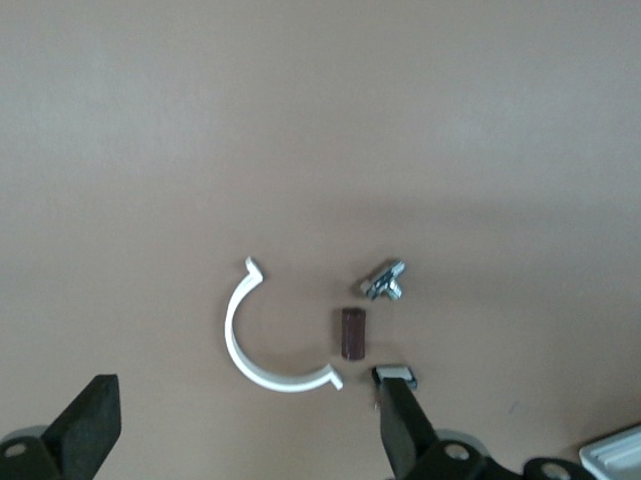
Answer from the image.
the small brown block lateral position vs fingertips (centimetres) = right: 10.4
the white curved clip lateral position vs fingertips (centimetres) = left: 4.5
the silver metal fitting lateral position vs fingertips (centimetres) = right: 14.2
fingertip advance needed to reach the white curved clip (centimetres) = 39.5
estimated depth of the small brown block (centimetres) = 55.0
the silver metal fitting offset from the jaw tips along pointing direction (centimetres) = 38.0
